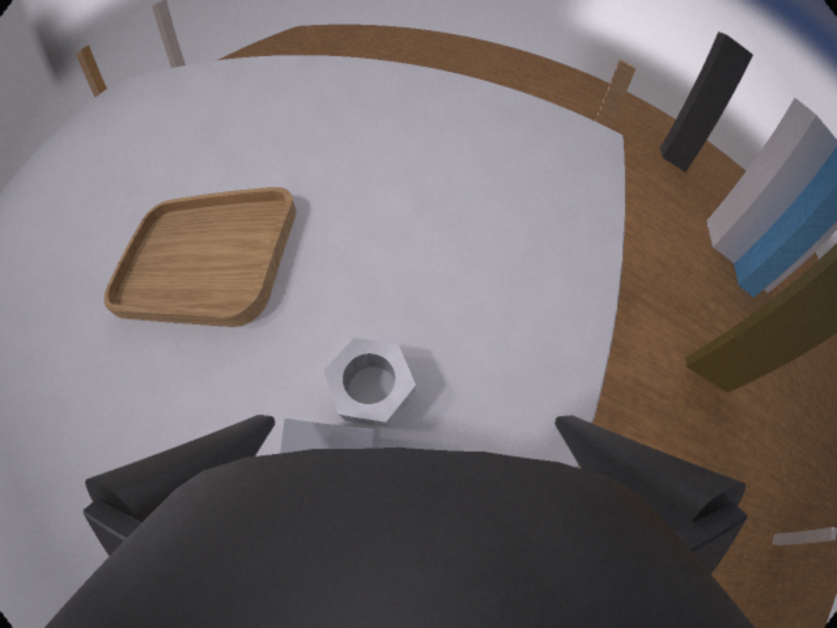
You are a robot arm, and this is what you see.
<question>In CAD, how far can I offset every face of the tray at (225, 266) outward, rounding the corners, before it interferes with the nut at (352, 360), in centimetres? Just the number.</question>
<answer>6.5</answer>
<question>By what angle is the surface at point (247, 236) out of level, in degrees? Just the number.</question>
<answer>0</answer>
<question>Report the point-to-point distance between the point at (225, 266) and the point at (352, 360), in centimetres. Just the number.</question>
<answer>12.5</answer>
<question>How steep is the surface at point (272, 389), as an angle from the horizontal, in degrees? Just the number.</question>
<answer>0</answer>
